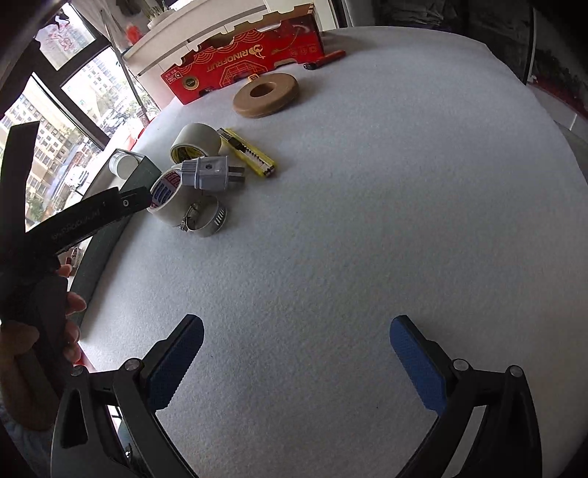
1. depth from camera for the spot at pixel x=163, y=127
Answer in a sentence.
Seen from the camera, the spot at pixel x=163, y=127 lies at a depth of 33.2 cm.
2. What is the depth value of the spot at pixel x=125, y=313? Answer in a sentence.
In this image, the depth of the spot at pixel x=125, y=313 is roughly 17.7 cm.
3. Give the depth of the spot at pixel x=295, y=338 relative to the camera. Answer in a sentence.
From where the picture was taken, the spot at pixel x=295, y=338 is about 12.7 cm away.
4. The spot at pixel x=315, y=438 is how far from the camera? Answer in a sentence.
Measured from the camera, the spot at pixel x=315, y=438 is 9.8 cm away.
